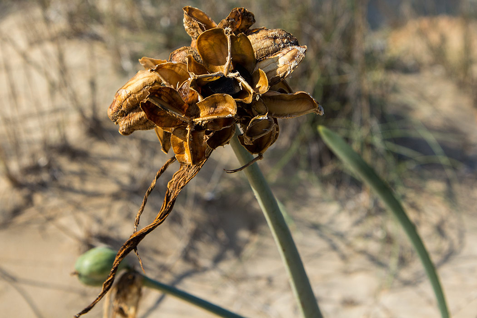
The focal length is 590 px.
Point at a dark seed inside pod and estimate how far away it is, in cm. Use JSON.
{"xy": [223, 86], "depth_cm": 25.4}
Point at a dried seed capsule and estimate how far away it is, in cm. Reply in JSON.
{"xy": [131, 102], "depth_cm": 26.7}
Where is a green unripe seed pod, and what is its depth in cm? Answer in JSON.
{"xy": [96, 265], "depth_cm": 32.2}
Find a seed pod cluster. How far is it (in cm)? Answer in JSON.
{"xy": [215, 88], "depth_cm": 25.4}
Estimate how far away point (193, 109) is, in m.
0.254
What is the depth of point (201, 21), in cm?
28.0
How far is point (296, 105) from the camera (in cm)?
25.4
